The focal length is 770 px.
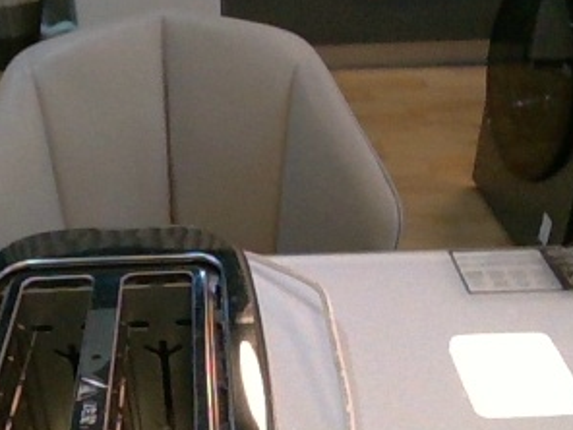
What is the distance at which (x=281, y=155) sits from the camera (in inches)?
35.32

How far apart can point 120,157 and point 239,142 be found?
13.9cm

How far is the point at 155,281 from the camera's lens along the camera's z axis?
0.401 m

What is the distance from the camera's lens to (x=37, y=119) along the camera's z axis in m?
0.850

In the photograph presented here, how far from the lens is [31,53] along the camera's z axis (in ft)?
2.820

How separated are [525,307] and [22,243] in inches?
18.36

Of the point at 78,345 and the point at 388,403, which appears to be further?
the point at 388,403

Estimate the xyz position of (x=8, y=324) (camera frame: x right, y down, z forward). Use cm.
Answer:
(-13.7, 5.4, 36.6)

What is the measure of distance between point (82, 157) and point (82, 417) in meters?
0.613

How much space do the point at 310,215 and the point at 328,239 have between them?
3.4 centimetres

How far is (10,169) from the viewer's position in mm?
816

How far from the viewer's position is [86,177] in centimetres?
88.4

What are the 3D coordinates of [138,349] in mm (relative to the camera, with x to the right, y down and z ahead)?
(-82, 74, 416)

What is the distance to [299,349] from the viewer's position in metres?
0.639

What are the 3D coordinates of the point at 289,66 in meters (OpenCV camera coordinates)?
(0.001, -0.166, 0.888)

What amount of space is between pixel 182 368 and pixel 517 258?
1.447 ft

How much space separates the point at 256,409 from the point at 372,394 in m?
0.301

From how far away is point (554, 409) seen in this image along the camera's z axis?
1.956ft

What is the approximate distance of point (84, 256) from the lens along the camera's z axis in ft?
1.337
